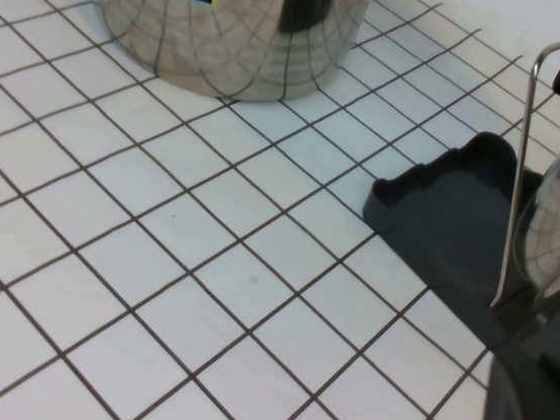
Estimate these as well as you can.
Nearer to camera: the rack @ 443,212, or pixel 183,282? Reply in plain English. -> Of the two, the rack @ 443,212 and pixel 183,282, the one nearest the camera is pixel 183,282.
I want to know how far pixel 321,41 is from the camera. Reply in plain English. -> From the lens, pixel 321,41 is about 44.2 cm away.
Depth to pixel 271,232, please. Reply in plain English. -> From the lens, pixel 271,232 is about 38.2 cm away.
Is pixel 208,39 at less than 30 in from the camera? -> Yes.
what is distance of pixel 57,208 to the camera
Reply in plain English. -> The range from the camera to pixel 57,208 is 35.5 cm.
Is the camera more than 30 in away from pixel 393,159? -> No.
